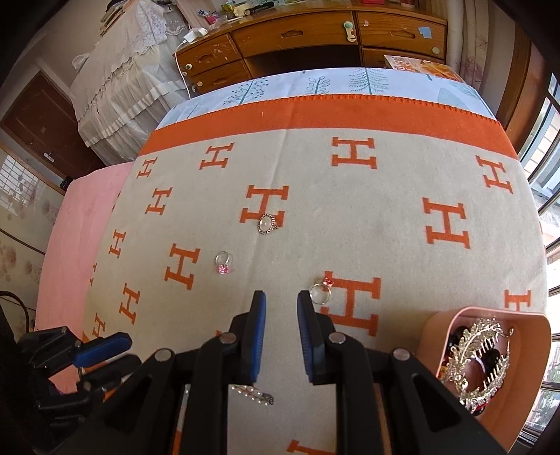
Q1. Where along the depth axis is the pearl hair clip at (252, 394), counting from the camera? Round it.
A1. 14 centimeters

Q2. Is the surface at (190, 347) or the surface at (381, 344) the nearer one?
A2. The surface at (381, 344)

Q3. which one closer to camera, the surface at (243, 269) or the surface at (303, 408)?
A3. The surface at (303, 408)

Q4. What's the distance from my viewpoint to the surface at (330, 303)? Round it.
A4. 16 centimeters

